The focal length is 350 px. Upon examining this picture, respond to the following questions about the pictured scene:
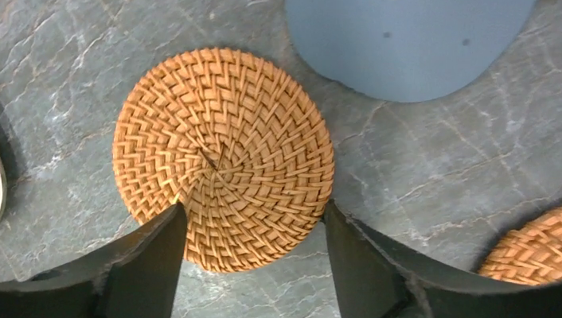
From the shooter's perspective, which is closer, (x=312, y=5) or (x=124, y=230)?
(x=312, y=5)

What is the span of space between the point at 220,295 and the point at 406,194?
0.100 metres

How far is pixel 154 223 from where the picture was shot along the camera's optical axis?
0.371ft

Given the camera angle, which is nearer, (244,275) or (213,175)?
(213,175)

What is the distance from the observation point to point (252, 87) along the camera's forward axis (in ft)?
0.454

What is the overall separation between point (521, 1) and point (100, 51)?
0.170 metres

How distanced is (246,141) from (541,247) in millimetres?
128

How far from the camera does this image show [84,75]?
0.152 m

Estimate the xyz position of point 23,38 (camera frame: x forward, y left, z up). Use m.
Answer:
(0.151, 0.118, 0.055)

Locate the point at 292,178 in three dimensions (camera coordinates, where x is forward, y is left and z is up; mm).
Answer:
(141, -5, -8)

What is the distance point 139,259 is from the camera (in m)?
0.088

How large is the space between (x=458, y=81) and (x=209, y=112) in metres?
0.099

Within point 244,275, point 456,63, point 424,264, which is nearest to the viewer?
point 424,264

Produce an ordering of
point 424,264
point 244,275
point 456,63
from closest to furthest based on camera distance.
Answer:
point 424,264
point 456,63
point 244,275

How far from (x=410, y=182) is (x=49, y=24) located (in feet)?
0.569

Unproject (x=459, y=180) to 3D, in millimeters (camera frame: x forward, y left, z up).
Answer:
(148, -74, -9)

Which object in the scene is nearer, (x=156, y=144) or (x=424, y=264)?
(x=424, y=264)

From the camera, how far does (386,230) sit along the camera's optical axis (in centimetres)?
15.4

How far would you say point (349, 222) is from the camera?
11.7 cm

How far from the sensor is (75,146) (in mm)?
158

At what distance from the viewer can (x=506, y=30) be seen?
13.6 cm

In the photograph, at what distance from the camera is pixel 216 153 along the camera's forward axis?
14.1cm

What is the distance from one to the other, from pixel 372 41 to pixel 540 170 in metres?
0.086
